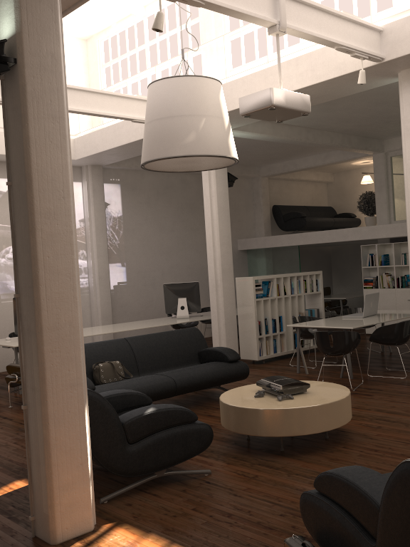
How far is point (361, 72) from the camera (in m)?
8.791
